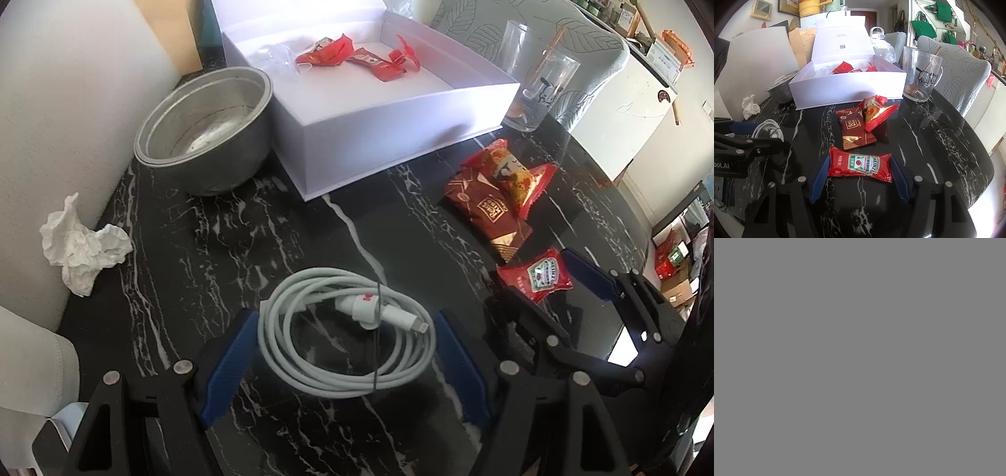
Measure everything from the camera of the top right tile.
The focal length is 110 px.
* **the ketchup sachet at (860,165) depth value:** 11.3 cm
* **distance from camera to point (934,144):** 13.9 cm
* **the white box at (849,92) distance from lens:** 19.6 cm
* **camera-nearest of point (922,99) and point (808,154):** Point (808,154)
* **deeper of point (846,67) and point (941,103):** Point (846,67)
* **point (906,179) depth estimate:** 7.4 cm
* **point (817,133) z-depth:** 15.6 cm
